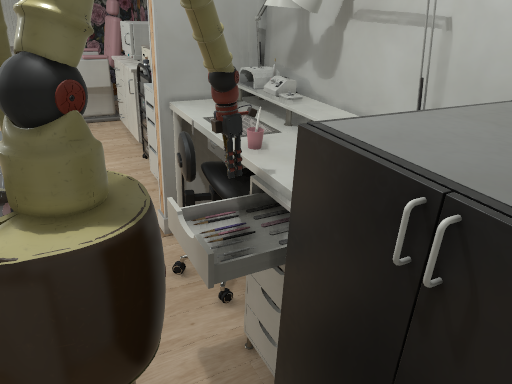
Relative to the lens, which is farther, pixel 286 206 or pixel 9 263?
pixel 286 206

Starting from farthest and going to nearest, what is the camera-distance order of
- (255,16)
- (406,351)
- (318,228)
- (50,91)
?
1. (255,16)
2. (318,228)
3. (406,351)
4. (50,91)

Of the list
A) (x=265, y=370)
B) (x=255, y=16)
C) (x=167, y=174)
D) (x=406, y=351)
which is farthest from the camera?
(x=167, y=174)

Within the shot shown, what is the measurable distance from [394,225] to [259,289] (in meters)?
0.927

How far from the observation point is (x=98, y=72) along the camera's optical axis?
169.87 inches

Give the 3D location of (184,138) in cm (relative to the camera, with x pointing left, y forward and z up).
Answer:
(31.5, 177.5, 23.6)

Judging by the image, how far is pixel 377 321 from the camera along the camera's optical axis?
69.6cm

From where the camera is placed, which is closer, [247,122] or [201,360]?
[201,360]

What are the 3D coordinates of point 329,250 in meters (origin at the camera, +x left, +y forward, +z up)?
(-0.144, 0.787, -0.114)

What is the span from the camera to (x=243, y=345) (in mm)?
1716

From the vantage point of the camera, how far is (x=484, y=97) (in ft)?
4.033

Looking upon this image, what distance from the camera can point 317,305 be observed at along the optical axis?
859 mm

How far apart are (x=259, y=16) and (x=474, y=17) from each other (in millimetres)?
1150

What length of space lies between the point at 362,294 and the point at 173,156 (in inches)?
69.65

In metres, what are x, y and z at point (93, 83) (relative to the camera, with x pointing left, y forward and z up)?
(1.748, 4.334, 1.167)

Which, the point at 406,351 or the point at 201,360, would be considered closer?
the point at 406,351

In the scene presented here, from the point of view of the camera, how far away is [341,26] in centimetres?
172.9

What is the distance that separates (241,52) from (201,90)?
0.312m

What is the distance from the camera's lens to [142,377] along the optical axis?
1549mm

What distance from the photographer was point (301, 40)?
1.996 m

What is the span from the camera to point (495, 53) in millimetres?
1179

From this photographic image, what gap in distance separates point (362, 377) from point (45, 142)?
0.686 meters

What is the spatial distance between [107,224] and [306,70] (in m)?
1.583
